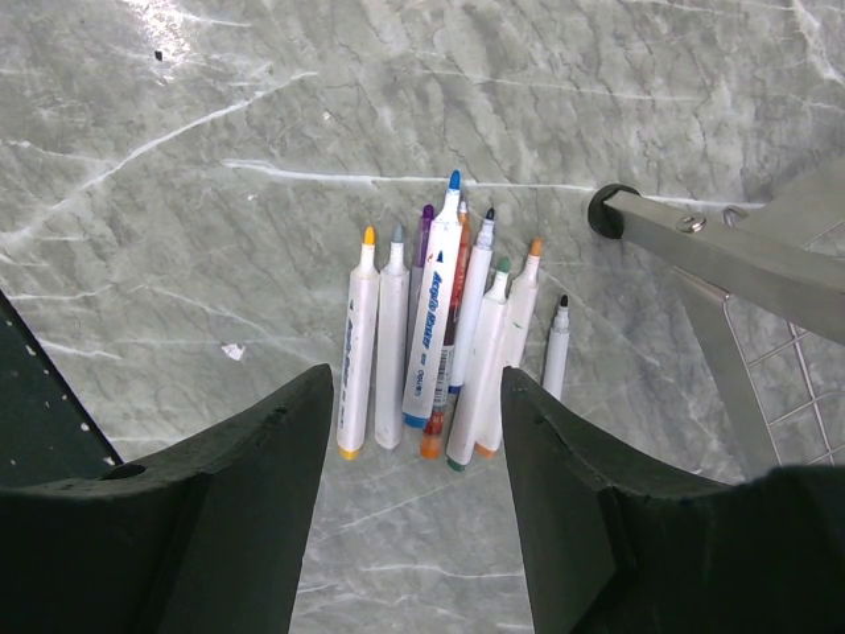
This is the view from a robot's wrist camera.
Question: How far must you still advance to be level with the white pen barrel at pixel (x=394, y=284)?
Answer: Around 7 cm forward.

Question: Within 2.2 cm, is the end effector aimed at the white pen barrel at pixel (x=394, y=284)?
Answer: no

